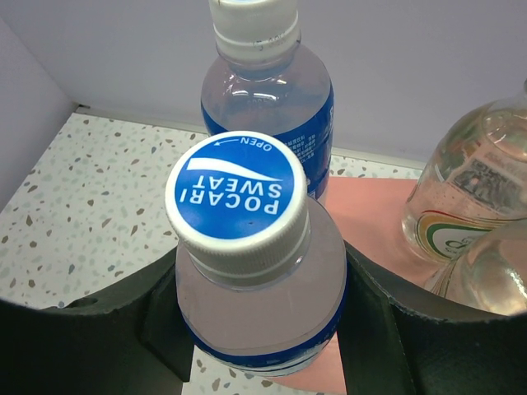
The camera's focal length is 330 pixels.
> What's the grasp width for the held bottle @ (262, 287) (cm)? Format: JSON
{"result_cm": 5.5}
